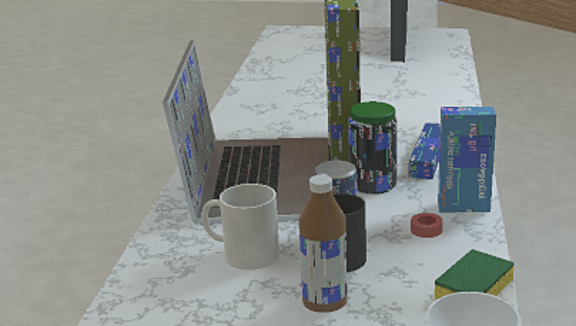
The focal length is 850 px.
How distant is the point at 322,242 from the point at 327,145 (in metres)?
0.584

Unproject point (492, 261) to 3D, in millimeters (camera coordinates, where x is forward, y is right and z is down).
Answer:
(1237, 302, 146)

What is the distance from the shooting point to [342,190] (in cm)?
133.3

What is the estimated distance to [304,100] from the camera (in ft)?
6.572

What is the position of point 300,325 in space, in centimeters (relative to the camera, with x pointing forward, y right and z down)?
(117.4, 1.7, 22.3)

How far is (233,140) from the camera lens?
5.791 feet

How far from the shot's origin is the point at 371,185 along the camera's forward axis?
1.520m

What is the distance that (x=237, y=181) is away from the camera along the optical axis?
158.3 cm

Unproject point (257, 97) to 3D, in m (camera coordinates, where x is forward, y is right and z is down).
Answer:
(2.032, -0.070, -0.153)

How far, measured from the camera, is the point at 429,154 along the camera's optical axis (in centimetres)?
159.7

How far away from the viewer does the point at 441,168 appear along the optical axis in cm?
142.0

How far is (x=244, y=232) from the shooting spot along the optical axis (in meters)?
1.291

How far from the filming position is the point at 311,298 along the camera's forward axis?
3.921 ft
